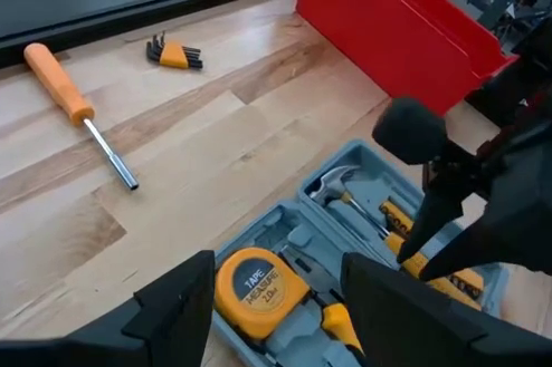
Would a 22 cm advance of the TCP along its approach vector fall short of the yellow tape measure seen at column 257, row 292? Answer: no
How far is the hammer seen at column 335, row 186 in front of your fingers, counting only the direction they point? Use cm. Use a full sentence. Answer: Projected onto the approach axis, the distance from the fingertips to the hammer seen at column 335, row 186 comes to 23.3 cm.
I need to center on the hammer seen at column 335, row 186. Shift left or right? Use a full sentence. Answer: The hammer seen at column 335, row 186 lies to the gripper's right.
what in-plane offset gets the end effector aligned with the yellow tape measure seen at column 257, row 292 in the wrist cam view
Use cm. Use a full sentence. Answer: To face the yellow tape measure seen at column 257, row 292 head-on, the hand should translate 0.7 cm left and 8.9 cm down.
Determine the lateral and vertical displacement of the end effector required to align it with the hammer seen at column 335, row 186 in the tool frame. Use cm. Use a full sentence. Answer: The alignment correction needed for the hammer seen at column 335, row 186 in the gripper's frame is 6.8 cm right and 4.7 cm down.
